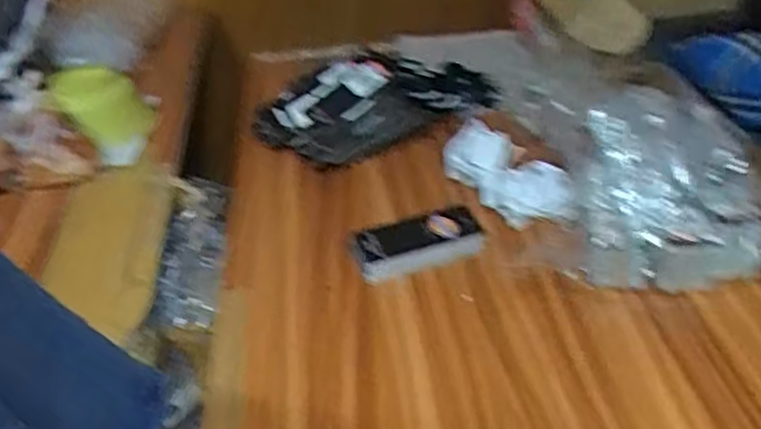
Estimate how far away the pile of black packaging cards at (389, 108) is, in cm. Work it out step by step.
Opposite edges: (263, 142), (458, 63)
Actual span ≈ 23.5 cm
Span in the image = sqrt((458 - 263)^2 + (142 - 63)^2) = 210 px
Focal length ≈ 690 px
Depth = focal length * actual span / span in the image = 690 * 23.5 / 210 = 77.2 cm
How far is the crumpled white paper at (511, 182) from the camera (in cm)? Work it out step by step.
Opposite edges: (447, 141), (570, 216)
Actual span ≈ 13.7 cm
Span in the image = sqrt((570 - 447)^2 + (216 - 141)^2) = 144 px
Depth = focal length * actual span / span in the image = 690 * 13.7 / 144 = 65.6 cm
